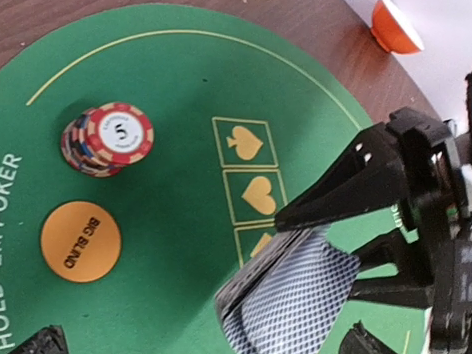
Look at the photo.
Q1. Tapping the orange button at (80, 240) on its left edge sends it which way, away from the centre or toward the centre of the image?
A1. Toward the centre.

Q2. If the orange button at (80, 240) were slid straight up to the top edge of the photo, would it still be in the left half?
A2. Yes.

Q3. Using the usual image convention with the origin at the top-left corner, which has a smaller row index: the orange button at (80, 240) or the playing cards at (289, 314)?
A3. The orange button.

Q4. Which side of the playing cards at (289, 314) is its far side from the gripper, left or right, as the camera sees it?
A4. Right.

